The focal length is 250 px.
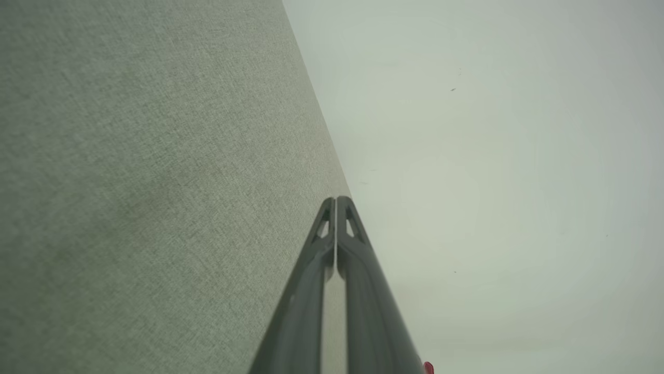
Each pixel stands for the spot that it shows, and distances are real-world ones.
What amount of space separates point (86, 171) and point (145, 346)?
0.325ft

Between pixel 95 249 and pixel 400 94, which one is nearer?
pixel 95 249

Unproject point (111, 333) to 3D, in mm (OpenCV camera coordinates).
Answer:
(-112, 69, 122)

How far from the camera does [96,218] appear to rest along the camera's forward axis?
12.5 cm

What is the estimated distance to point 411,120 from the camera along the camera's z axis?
22.13 inches

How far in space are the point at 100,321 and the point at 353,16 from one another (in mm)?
578

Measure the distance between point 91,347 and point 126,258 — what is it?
0.143 ft

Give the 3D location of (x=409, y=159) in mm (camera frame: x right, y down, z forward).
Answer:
(181, -89, 595)

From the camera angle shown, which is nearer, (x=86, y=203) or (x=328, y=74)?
(x=86, y=203)

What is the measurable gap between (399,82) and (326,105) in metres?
0.165

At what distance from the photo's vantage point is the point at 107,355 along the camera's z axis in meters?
0.118

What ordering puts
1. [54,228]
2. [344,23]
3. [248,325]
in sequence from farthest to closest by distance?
[344,23] → [248,325] → [54,228]

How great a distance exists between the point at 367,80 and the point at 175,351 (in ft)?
1.800

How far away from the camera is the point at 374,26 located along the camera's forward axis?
49.2 cm

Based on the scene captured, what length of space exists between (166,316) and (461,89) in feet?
1.920

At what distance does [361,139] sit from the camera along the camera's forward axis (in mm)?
597

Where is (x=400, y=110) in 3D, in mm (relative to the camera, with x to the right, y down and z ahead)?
(151, -191, 558)

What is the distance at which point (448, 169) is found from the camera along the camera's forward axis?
0.572 metres

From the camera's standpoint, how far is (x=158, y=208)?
15.3cm

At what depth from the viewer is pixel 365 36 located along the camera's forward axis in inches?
19.76

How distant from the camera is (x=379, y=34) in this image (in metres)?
0.498

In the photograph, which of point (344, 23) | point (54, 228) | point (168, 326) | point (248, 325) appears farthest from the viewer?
point (344, 23)

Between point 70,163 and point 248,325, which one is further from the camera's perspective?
point 248,325
